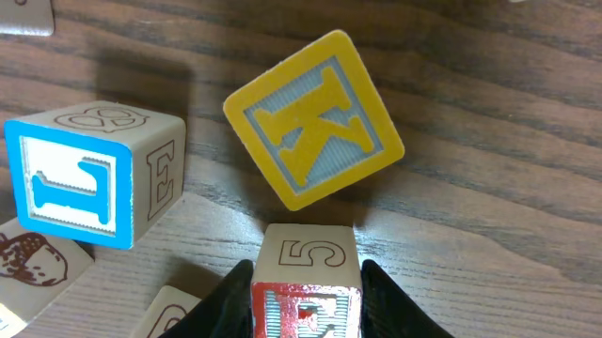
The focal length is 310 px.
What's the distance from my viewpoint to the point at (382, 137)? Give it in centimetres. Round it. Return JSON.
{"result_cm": 6}

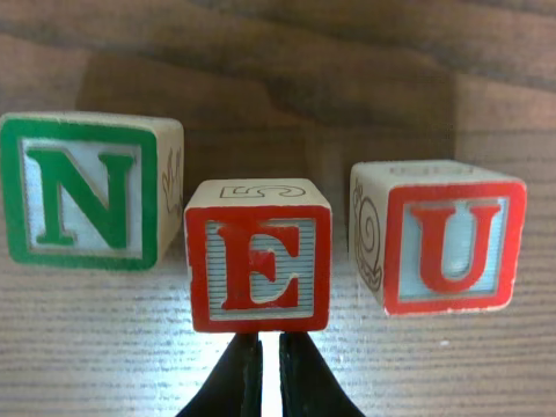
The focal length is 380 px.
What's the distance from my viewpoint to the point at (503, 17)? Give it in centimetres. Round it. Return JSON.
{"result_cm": 10}

